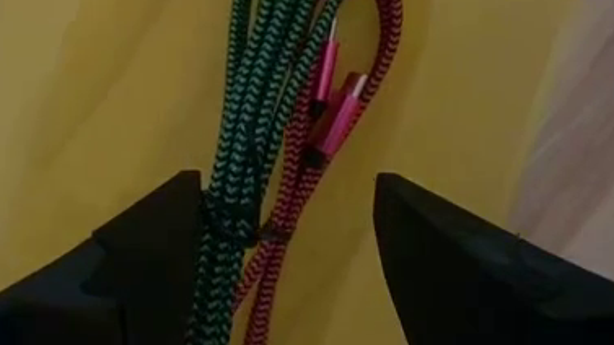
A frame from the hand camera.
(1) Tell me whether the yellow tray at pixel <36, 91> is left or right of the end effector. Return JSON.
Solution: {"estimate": "left"}
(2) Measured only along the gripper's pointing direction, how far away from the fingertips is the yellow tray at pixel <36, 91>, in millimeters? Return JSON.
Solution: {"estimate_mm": 60}
